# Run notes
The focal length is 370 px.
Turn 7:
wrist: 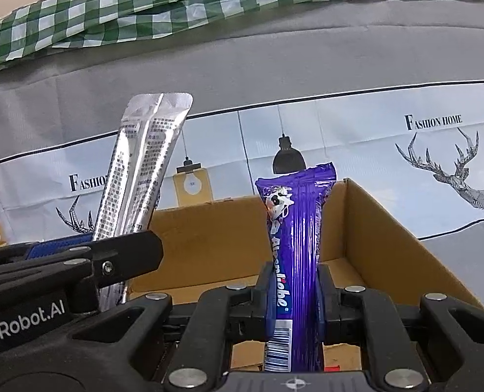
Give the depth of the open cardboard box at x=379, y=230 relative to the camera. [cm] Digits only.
33.1
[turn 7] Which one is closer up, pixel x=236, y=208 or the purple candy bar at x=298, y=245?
purple candy bar at x=298, y=245
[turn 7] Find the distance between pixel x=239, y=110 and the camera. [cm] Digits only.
61.3
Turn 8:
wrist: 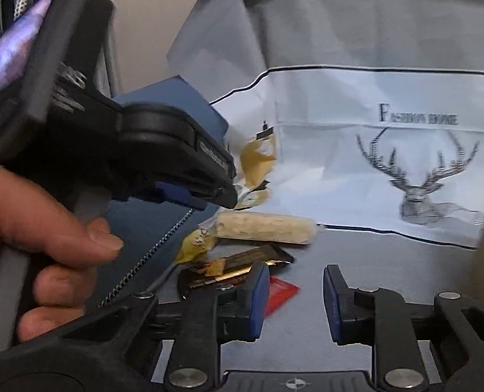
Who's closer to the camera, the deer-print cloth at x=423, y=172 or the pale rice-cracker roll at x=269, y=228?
pale rice-cracker roll
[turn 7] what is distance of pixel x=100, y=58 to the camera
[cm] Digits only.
57.3
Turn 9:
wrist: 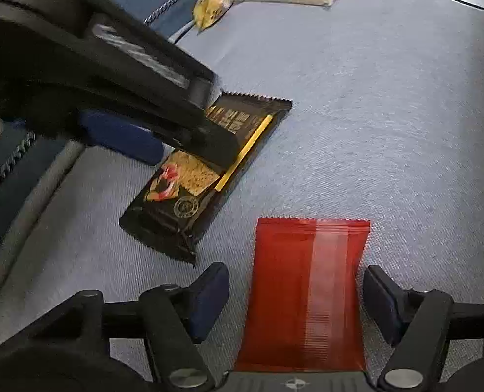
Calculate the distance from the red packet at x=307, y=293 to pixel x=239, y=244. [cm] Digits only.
6.1
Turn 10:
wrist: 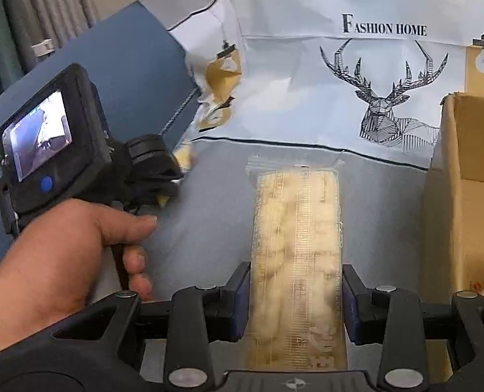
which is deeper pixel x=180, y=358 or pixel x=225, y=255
pixel x=225, y=255
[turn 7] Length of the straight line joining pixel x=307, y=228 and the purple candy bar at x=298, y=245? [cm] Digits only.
0.9
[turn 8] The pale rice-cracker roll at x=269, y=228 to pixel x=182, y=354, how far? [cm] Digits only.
33.7
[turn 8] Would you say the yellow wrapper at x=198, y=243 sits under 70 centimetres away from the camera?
yes
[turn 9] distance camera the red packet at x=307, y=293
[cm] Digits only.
13.7
